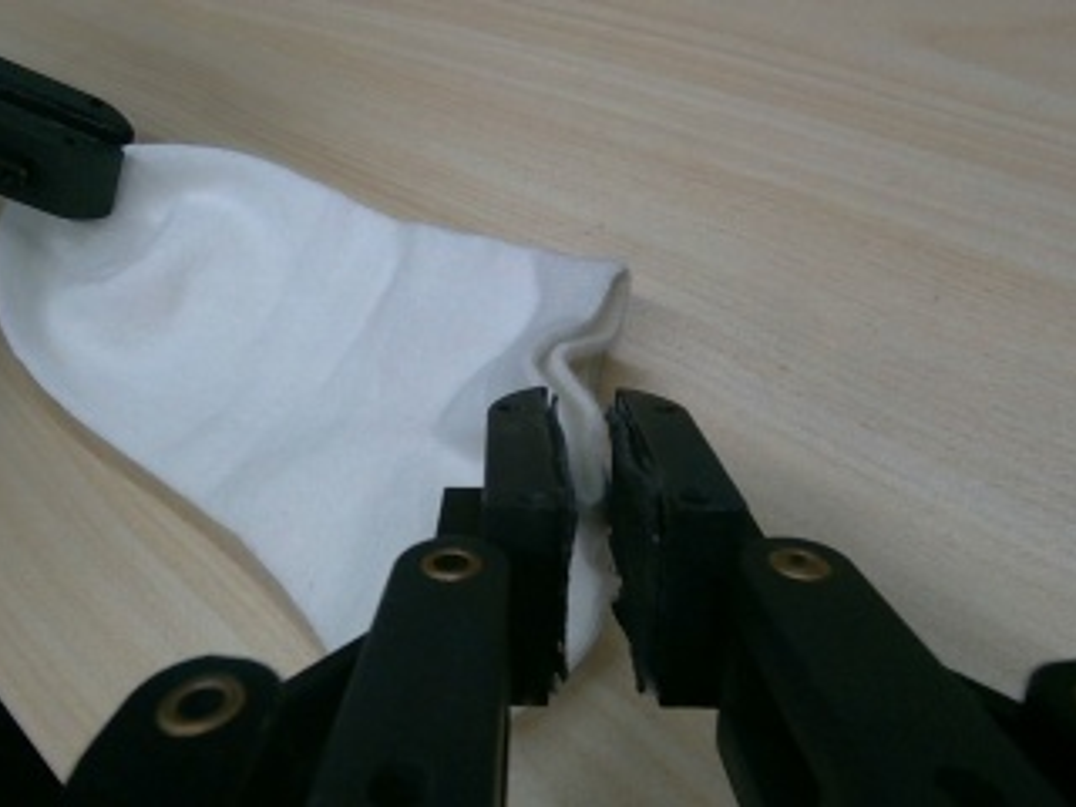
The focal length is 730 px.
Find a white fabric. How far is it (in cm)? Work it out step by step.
Pixel: (284, 337)
Endpoints: (246, 542), (346, 200)
Size in the image = √((346 − 246)² + (542 − 200)²) = 356 px
Real size ≈ 8.2 cm
Depth = focal length × real size ÷ size in the image = 730 × 8.2 ÷ 356 = 16.8 cm
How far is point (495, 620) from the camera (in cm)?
6.2
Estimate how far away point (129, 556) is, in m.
0.166
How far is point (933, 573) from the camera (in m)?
0.122
